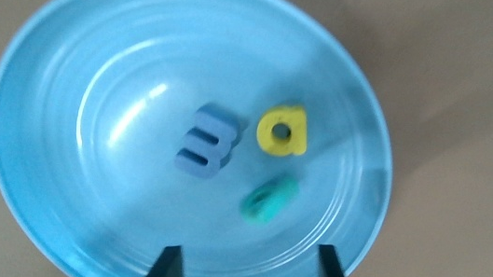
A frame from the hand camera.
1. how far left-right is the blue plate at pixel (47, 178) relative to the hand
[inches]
Estimate: 4.4 inches left.
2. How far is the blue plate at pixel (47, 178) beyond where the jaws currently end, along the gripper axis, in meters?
About 0.032 meters.
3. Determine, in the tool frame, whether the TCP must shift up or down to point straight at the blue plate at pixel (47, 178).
It's up in the gripper's frame.
